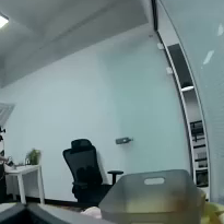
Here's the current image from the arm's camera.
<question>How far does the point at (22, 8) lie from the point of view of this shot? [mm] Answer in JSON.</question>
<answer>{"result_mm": 2529}</answer>
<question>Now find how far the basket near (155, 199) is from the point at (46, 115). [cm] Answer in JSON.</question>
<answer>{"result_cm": 264.6}</answer>
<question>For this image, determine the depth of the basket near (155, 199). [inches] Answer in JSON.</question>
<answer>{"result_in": 27.2}</answer>
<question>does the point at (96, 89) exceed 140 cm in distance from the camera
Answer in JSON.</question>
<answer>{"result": true}</answer>
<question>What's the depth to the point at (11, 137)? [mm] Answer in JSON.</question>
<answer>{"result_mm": 3101}</answer>
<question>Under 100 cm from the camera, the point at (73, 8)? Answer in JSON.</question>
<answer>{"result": false}</answer>
